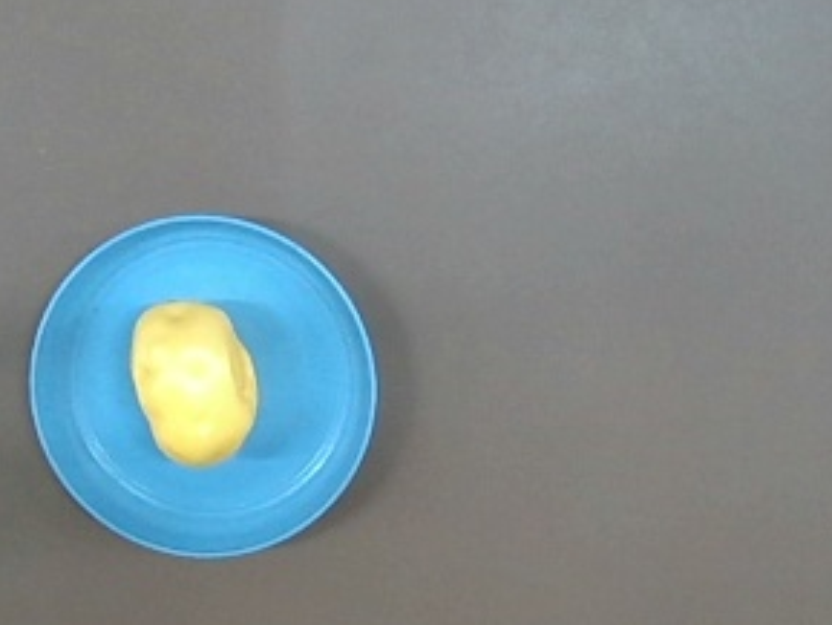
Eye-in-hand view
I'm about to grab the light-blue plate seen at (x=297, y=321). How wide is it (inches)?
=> ~7.8 in
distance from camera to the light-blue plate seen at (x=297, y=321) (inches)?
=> ~25.2 in
